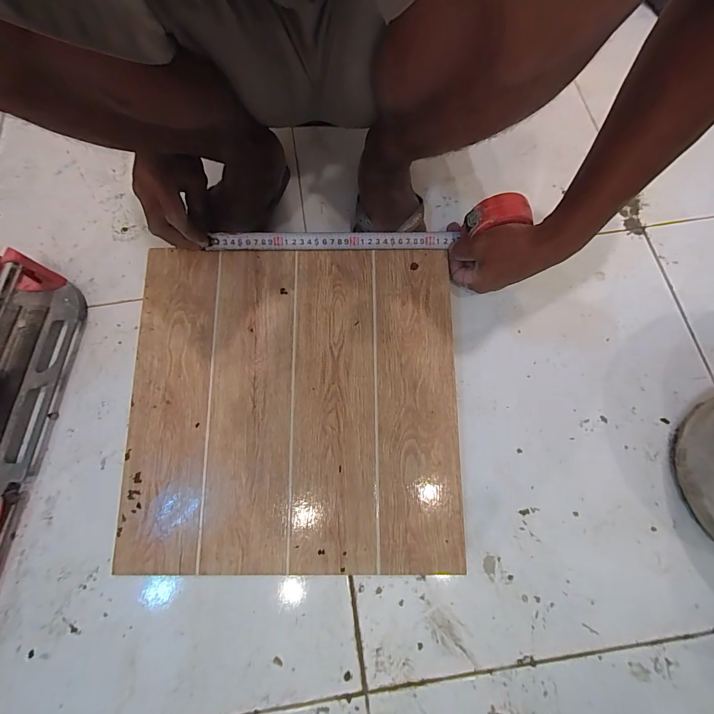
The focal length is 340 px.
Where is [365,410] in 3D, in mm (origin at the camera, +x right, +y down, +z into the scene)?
(10, 64, 415)

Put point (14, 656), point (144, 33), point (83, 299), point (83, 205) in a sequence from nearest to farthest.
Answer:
point (144, 33) → point (14, 656) → point (83, 299) → point (83, 205)

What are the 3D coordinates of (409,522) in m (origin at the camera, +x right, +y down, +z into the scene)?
(0.060, 0.188, 0.391)

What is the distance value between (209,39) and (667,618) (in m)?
0.699

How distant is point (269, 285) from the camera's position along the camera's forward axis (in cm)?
44.9

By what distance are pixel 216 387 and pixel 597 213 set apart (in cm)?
44.4

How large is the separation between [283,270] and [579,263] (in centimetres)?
41.8

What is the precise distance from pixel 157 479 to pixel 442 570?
0.343m

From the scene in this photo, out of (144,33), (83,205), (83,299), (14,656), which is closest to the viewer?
(144,33)

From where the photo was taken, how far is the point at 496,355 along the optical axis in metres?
0.460

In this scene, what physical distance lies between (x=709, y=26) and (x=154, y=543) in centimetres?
65.4

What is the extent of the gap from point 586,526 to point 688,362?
0.261 m

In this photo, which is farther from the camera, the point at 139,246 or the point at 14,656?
the point at 139,246

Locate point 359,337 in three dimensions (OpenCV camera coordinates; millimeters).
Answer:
(3, -25, 432)

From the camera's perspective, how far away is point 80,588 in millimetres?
389

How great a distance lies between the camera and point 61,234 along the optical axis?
53.2 cm

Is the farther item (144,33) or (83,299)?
(83,299)

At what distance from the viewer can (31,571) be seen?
1.296ft

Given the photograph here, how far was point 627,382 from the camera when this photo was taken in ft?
1.457

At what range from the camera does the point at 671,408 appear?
0.432m

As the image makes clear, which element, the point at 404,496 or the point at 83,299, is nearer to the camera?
the point at 404,496

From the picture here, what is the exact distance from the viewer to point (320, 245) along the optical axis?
1.485 ft

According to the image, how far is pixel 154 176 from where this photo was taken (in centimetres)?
37.7
